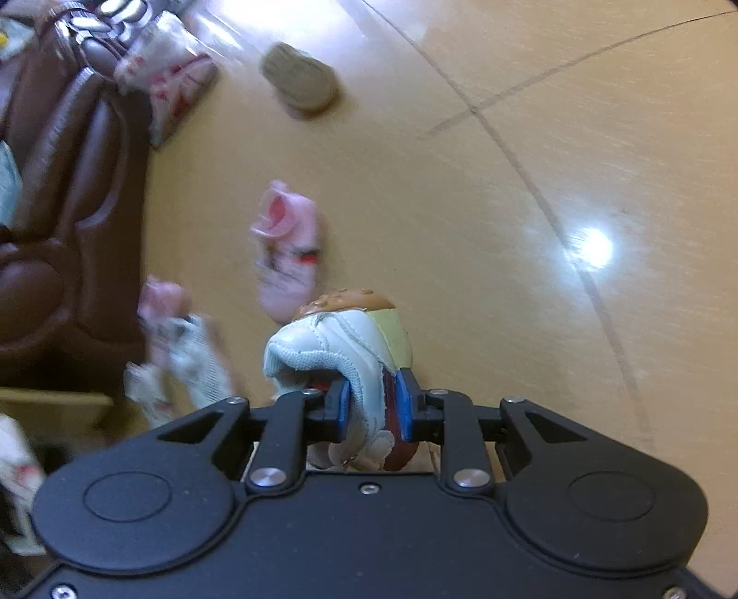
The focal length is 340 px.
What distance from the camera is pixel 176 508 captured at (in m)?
0.043

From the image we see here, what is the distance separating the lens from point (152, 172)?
2.137 ft

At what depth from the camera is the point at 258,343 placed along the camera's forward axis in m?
0.376

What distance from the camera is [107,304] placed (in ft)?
1.604

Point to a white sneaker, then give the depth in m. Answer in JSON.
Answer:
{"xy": [332, 355], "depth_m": 0.124}

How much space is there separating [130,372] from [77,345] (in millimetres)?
112

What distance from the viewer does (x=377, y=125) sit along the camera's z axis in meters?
0.350

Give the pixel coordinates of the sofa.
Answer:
(65, 208)

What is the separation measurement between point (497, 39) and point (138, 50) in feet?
2.853

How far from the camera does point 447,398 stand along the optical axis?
0.094 m

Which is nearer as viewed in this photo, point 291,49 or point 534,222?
point 534,222

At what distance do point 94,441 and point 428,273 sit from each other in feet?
2.836

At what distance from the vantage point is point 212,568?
0.034 metres

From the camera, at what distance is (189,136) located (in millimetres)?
591

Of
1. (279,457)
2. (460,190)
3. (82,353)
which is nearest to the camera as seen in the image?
(279,457)

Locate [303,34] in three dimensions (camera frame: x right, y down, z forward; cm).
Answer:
(-12.0, -48.0, 47.9)

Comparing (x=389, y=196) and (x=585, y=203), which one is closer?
(x=585, y=203)

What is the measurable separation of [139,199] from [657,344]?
0.905 metres

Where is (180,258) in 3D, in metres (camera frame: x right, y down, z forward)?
(-0.305, -0.070, 0.497)
